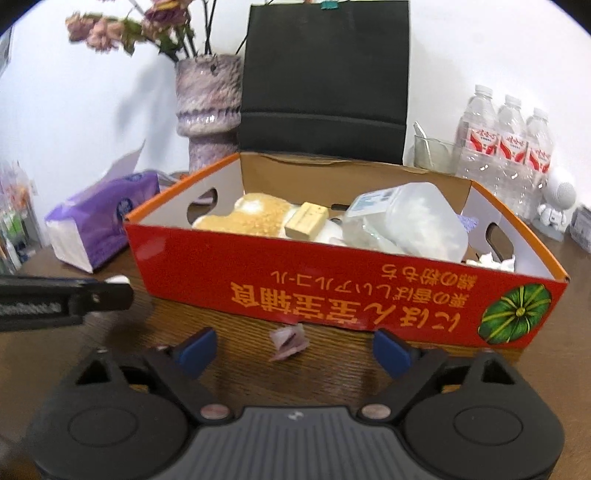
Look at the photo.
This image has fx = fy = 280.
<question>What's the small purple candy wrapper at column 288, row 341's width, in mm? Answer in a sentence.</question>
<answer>The estimated width of the small purple candy wrapper at column 288, row 341 is 24 mm.</answer>
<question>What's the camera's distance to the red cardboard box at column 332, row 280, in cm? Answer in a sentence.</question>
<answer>The camera is separated from the red cardboard box at column 332, row 280 by 16.0 cm.</answer>
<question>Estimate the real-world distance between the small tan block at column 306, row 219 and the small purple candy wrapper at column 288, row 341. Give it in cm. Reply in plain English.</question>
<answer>Straight-line distance, the small tan block at column 306, row 219 to the small purple candy wrapper at column 288, row 341: 9.1 cm.</answer>
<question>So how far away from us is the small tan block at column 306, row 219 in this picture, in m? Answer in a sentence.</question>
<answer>In camera coordinates, the small tan block at column 306, row 219 has a depth of 0.207 m.</answer>
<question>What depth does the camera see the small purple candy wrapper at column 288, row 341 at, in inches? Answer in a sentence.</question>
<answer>Along the camera's viewing axis, the small purple candy wrapper at column 288, row 341 is 7.1 in out.</answer>
